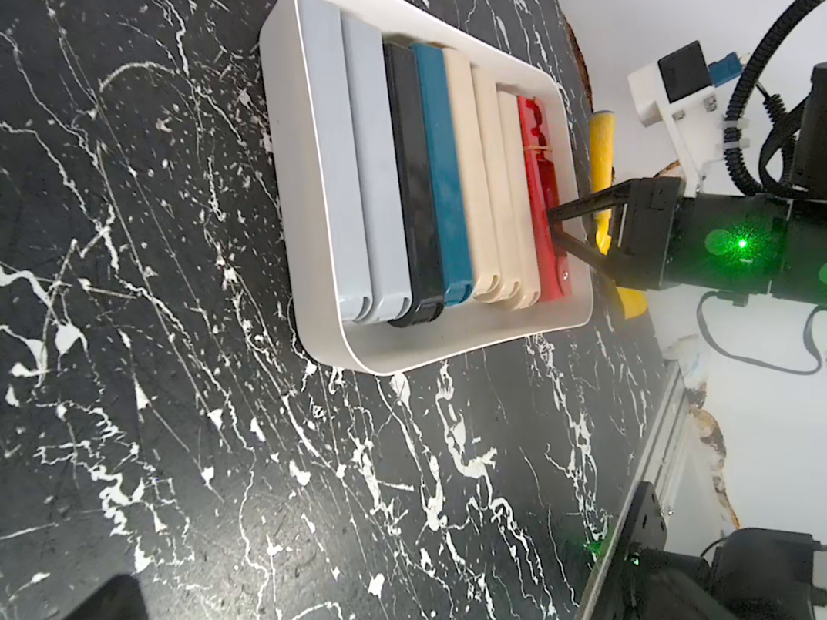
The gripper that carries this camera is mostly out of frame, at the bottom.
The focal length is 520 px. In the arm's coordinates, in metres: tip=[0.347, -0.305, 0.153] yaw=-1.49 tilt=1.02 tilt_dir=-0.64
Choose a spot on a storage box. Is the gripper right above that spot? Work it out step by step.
Storage box: pixel (291, 217)
Spot straight below the gripper: (120, 522)
Offset right in the picture ≈ 0.057 m
Offset up in the picture ≈ 0.123 m
Picture right, in the arm's axes = (cos(yaw), sin(yaw)) = (cos(-1.49), sin(-1.49)) = (0.081, -0.997)
Picture up, in the arm's axes = (-sin(yaw), cos(yaw)) = (0.997, 0.081)
Move = offset right × picture right + offset up × picture up = 0.057 × (0.081, -0.997) + 0.123 × (0.997, 0.081) = (0.127, -0.047) m
New position = tip + move = (0.347, -0.305) + (0.127, -0.047) = (0.474, -0.352) m
Distance to move = √(0.127² + (-0.047)²) = 0.135 m
Lined up (within 0.02 m)? 0.135 ≥ 0.02, so no
